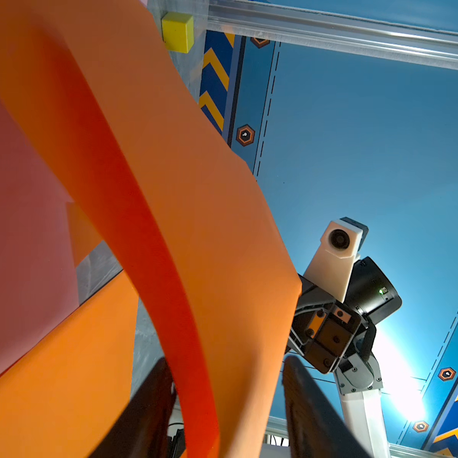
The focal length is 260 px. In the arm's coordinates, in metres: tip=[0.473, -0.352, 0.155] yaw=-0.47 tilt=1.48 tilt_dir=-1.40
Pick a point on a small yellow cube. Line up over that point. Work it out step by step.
Small yellow cube: at (176, 32)
Where the gripper would land: (230, 370)
Gap right in the picture ≈ 0.278 m, after correcting for the viewing angle (in raw pixels, the point is left of the landing spot)
Gap up in the picture ≈ -0.154 m, after correcting for the viewing angle (in raw pixels, the point is above the landing spot)
Picture right, in the arm's axes = (cos(yaw), sin(yaw)) = (cos(-0.47), sin(-0.47)) = (0.892, -0.453)
Picture up, in the arm's axes = (-sin(yaw), cos(yaw)) = (0.453, 0.892)
Move = gap right × picture right + gap up × picture up = 0.278 × (0.892, -0.453) + (-0.154) × (0.453, 0.892) = (0.178, -0.263) m
New position = tip + move = (0.473, -0.352) + (0.178, -0.263) = (0.651, -0.615) m
Distance to move = √(0.178² + (-0.263)²) = 0.318 m
Lined up already (within 0.02 m)? 0.318 ≥ 0.02, so no
